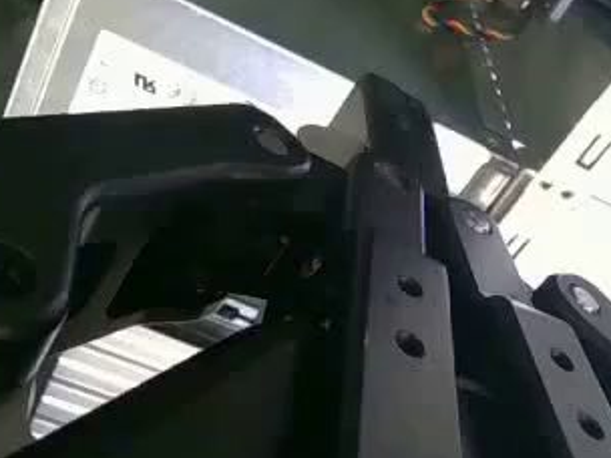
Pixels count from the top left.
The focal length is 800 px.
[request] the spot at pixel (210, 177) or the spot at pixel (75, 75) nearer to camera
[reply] The spot at pixel (210, 177)
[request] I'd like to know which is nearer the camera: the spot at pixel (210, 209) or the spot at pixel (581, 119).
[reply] The spot at pixel (210, 209)
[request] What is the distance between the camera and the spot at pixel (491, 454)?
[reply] About 8.4 cm
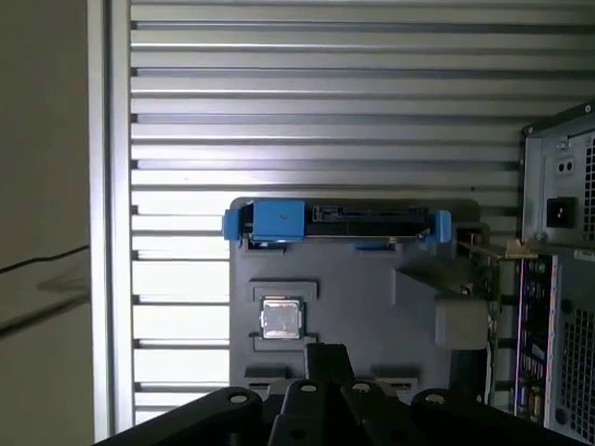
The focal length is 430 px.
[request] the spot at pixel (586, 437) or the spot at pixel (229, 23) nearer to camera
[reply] The spot at pixel (586, 437)
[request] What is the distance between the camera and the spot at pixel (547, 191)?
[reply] About 36.0 cm
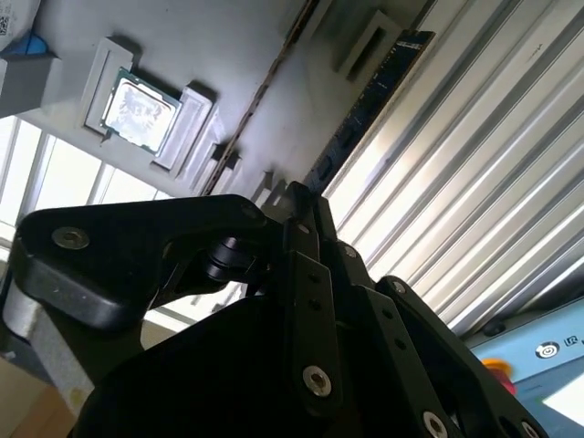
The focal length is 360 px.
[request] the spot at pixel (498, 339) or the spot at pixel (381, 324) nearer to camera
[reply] The spot at pixel (381, 324)
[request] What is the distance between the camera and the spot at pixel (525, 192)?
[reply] About 25.0 cm
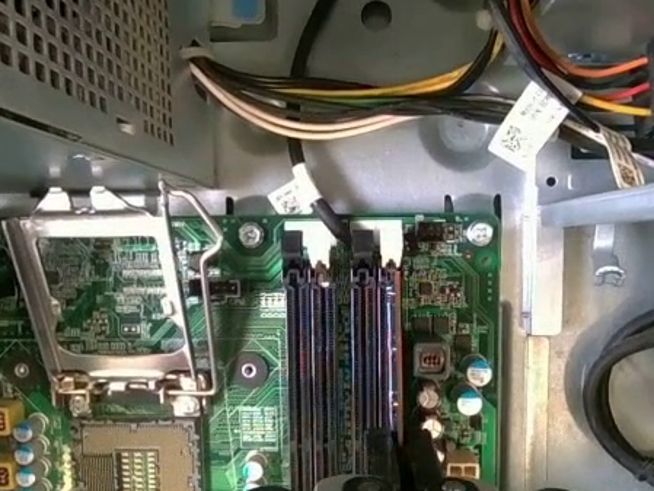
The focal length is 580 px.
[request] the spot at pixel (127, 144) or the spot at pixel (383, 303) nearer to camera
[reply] The spot at pixel (127, 144)
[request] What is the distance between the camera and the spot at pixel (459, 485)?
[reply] About 11.8 cm
